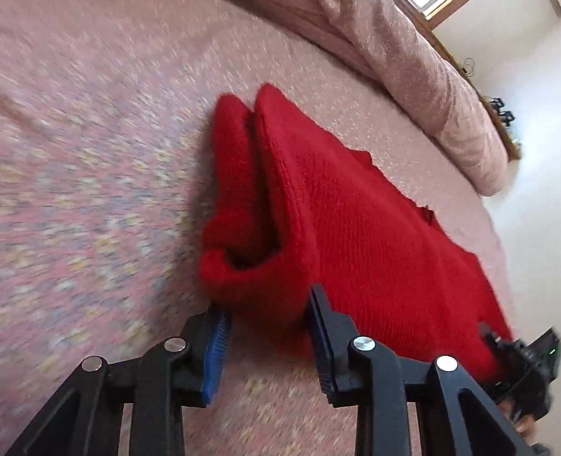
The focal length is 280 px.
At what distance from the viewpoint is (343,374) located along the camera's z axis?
7.1cm

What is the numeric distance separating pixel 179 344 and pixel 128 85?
196 mm

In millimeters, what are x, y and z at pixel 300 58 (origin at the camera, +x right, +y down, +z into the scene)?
(33, -262, 380)

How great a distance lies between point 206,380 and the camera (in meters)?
0.07

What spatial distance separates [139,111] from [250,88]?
0.14m

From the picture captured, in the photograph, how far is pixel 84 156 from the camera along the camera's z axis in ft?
0.44

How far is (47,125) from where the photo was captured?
0.12m

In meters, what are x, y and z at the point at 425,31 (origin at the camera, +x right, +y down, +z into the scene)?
(1.212, -1.590, 1.650)

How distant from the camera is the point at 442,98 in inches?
20.91

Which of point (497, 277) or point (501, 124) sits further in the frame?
point (501, 124)

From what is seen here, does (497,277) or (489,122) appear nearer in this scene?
(497,277)

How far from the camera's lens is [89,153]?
5.41 inches

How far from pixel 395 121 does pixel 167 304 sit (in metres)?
0.54

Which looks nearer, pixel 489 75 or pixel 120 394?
pixel 120 394

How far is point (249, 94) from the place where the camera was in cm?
26.0

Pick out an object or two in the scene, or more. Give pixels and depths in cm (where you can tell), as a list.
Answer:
- red knit garment [360, 223]
- bunched pink quilt [360, 19]: 38.4 cm
- flowered bedsheet [41, 169]: 11.4 cm

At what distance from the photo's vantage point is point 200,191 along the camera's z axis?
0.587 feet

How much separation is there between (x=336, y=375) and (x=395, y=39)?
22.48 inches
